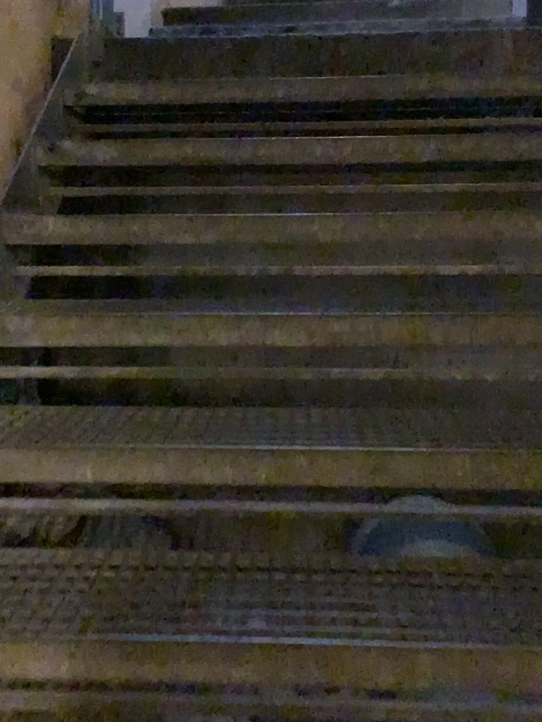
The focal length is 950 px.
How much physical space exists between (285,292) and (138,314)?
1.10 feet

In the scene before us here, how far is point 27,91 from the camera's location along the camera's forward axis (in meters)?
2.46

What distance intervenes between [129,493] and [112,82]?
165 centimetres

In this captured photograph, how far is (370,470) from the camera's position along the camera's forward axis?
4.76 feet

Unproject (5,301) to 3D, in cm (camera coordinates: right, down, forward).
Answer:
(-51, -11, 179)

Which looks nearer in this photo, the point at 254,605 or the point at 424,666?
the point at 424,666

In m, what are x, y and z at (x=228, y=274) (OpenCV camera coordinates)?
(-0.09, -0.18, 1.94)

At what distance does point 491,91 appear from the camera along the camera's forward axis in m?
2.51

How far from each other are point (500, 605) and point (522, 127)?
1.36 m

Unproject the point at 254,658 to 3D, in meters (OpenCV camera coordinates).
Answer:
(-0.02, 0.36, 1.15)

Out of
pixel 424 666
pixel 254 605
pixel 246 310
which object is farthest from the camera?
pixel 246 310

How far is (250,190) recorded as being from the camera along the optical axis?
7.01 ft

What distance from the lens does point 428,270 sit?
1.91 m

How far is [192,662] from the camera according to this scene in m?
1.15

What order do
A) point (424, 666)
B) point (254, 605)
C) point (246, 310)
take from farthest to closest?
1. point (246, 310)
2. point (254, 605)
3. point (424, 666)

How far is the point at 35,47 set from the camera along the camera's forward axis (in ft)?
8.49

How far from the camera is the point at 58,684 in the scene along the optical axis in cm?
120

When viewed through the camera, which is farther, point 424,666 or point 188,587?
point 188,587

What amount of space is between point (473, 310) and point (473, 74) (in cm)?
108

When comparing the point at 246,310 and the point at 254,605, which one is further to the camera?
the point at 246,310

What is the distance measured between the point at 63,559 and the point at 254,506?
0.30 m

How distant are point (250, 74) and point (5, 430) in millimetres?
1651

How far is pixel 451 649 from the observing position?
3.82ft
